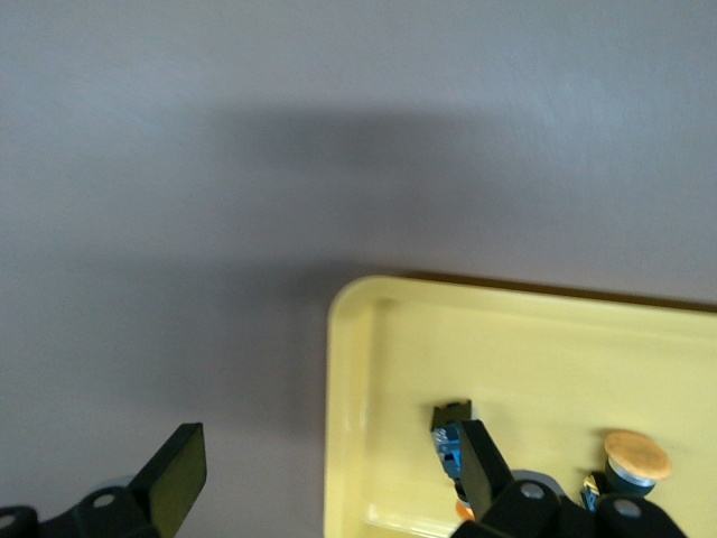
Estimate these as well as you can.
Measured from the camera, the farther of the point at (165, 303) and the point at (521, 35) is the point at (165, 303).
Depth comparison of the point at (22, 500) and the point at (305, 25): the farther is the point at (22, 500).
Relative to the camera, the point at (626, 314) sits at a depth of 25 cm.
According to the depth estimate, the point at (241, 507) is 40 cm from the camera.
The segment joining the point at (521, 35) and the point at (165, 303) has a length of 31 cm.
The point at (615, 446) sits 29 cm from the camera.
